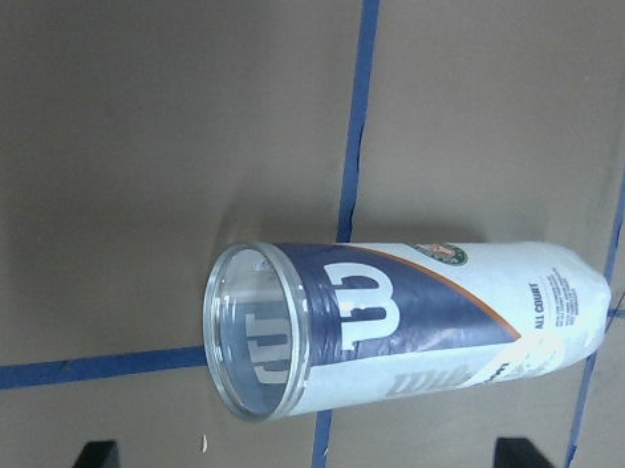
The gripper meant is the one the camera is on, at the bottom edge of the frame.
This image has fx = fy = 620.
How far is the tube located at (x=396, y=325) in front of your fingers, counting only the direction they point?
9.5 centimeters.
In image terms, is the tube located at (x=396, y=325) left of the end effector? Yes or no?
No.
